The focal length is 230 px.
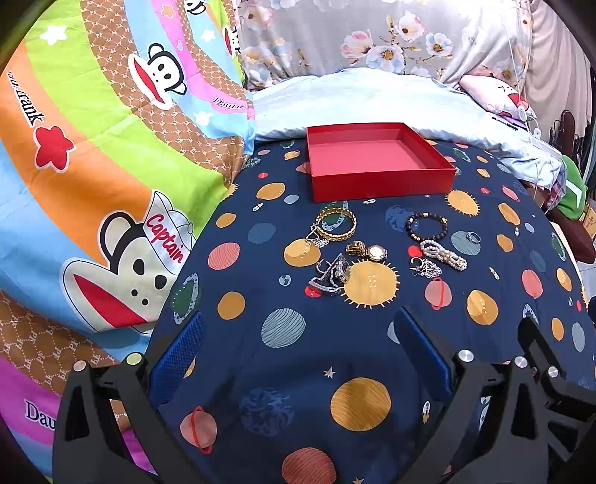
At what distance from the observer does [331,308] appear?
0.754ft

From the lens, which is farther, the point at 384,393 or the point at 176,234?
the point at 176,234

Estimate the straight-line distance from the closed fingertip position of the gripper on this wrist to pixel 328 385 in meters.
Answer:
0.106

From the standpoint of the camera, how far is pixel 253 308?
0.241m

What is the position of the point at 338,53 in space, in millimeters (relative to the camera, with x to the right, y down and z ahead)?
(218, -1013, 910)

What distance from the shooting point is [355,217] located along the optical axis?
0.320 m

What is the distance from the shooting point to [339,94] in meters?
0.759

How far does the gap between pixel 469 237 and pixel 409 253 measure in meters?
0.107

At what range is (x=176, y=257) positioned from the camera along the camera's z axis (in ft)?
1.021

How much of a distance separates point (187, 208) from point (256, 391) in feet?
0.899

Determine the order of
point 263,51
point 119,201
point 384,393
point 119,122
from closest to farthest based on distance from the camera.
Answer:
point 384,393
point 119,201
point 119,122
point 263,51

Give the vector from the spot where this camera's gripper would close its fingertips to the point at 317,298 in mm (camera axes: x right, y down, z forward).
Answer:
(21, 26, 110)

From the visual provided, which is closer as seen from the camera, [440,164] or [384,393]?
[384,393]

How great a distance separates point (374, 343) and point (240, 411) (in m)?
0.143

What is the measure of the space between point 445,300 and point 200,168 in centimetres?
43.9

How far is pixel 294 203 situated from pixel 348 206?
0.277 ft

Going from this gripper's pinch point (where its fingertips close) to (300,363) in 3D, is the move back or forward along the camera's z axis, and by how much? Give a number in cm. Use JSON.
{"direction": "forward", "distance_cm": 6.1}

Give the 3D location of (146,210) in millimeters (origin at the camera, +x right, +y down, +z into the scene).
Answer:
(-208, -43, 262)

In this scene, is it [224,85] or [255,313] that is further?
[224,85]

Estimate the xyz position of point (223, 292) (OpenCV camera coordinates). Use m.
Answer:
(-0.090, 0.061, 0.260)

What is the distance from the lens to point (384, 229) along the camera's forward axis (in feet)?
0.973

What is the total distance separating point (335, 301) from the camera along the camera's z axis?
0.235m

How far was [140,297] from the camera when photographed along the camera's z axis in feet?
0.774

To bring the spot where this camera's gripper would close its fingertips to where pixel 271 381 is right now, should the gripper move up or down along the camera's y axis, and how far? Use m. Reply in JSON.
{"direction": "down", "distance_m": 0.094}

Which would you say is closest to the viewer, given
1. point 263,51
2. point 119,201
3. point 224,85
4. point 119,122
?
point 119,201

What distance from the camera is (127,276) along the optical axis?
22.9cm

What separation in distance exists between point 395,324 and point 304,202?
0.276 metres
